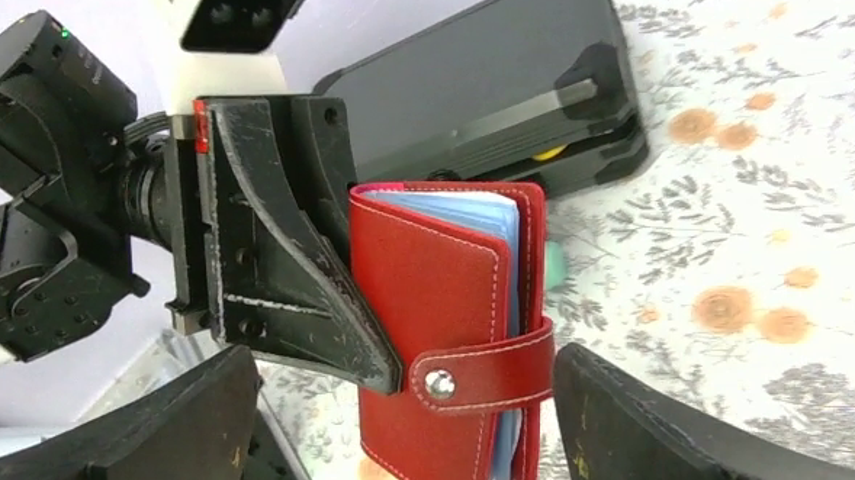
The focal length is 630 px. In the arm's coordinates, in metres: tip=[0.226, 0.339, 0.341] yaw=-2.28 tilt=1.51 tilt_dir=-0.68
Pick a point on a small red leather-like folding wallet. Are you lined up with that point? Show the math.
Small red leather-like folding wallet: pixel (440, 273)
Going straight down, the gripper lands at: (532, 462)
Offset right in the picture: about -0.004 m
Offset up in the picture: about 0.044 m
Picture right, in the arm's axes = (cos(yaw), sin(yaw)) = (cos(-2.28), sin(-2.28)) = (-0.651, -0.759)
Picture up, in the arm's axes = (-sin(yaw), cos(yaw)) = (0.759, -0.651)
Move = offset right * picture right + offset up * picture up = -0.004 * (-0.651, -0.759) + 0.044 * (0.759, -0.651) = (0.036, -0.026) m
Target = tip + move = (0.226, 0.339) + (0.036, -0.026) = (0.262, 0.313) m
Distance to move = sqrt(0.036^2 + (-0.026)^2) = 0.044 m
Lined up (within 0.02 m)? 0.044 >= 0.02, so no
